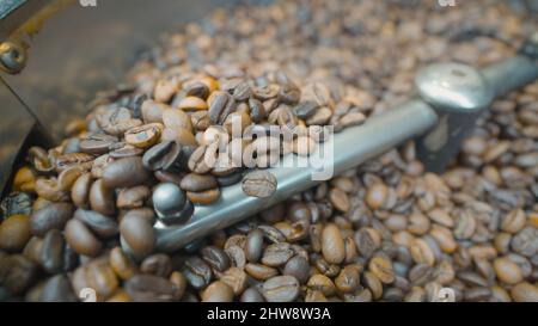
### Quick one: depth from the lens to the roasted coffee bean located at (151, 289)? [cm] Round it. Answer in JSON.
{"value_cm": 13}

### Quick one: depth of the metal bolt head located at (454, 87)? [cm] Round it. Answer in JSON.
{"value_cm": 17}

